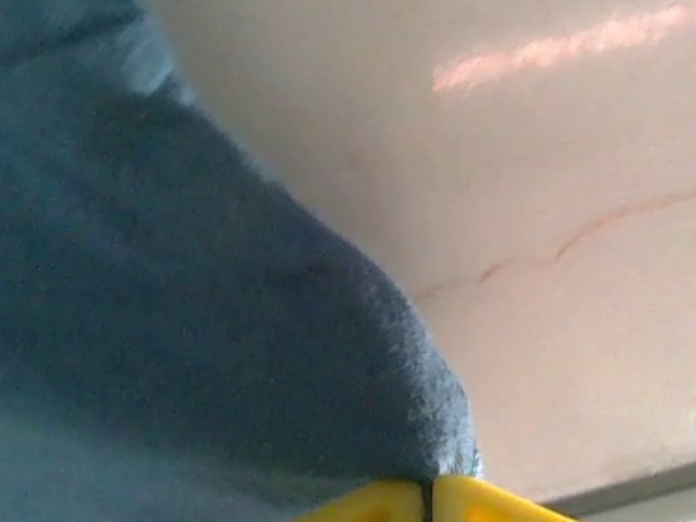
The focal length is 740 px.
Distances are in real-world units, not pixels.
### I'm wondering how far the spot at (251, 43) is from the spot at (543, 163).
A string stretched from the spot at (543, 163) to the spot at (251, 43) would measure 48 millimeters.

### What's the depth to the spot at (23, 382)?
The spot at (23, 382) is at a depth of 123 millimeters.

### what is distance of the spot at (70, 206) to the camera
The camera sees the spot at (70, 206) at a depth of 105 millimeters.

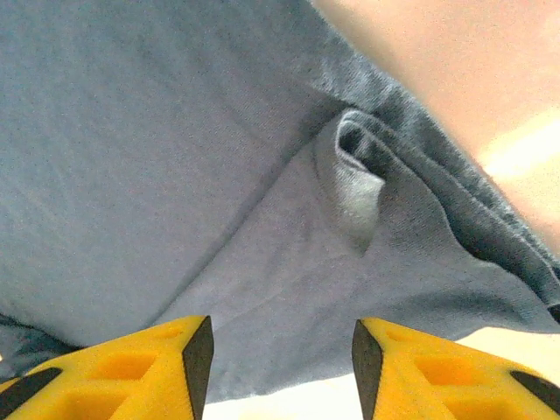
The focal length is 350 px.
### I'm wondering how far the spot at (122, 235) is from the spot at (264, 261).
A string stretched from the spot at (264, 261) to the spot at (122, 235) would measure 92 millimeters.

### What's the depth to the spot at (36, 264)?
The spot at (36, 264) is at a depth of 278 millimeters.

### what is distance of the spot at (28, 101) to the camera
The camera sees the spot at (28, 101) at a depth of 152 millimeters.

